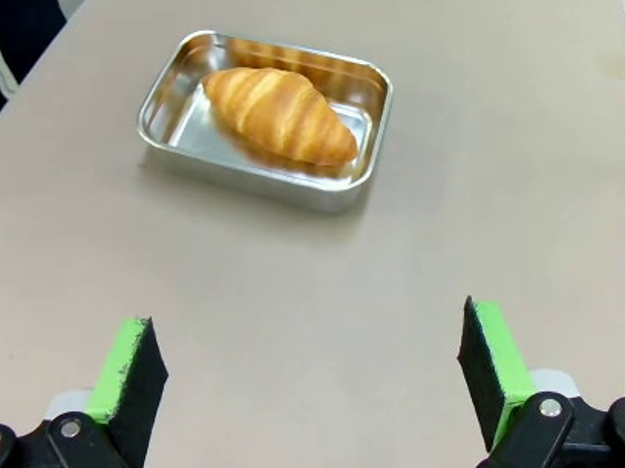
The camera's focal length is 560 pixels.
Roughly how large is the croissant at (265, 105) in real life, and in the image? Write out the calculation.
True size ≈ 13.9 cm
Edges: (202, 83), (354, 138)
Size in the image = √((354 - 202)² + (138 - 83)²) = 162 px
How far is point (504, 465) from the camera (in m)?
0.079
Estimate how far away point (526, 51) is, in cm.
54.3
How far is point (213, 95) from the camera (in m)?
0.464
